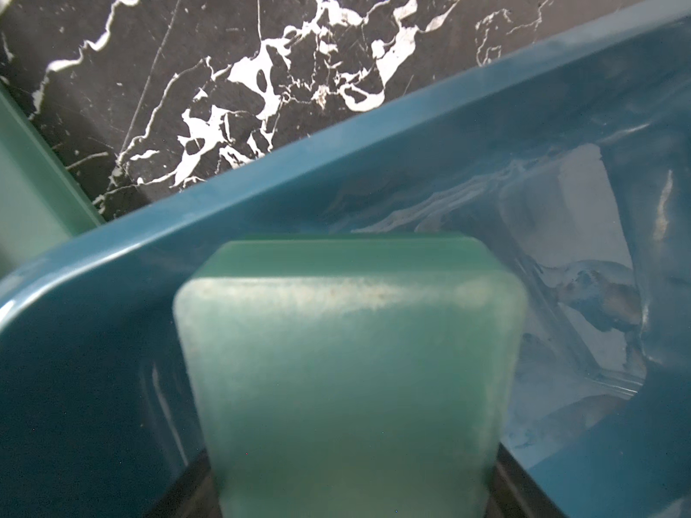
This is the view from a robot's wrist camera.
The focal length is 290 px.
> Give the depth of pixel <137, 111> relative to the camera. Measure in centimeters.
I'd say 14 cm.
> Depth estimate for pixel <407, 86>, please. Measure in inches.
6 in.
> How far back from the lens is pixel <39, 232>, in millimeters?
Approximately 115 mm.
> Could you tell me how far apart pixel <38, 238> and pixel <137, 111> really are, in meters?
0.07 m
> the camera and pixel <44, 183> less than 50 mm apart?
No.
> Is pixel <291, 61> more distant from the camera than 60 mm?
Yes.
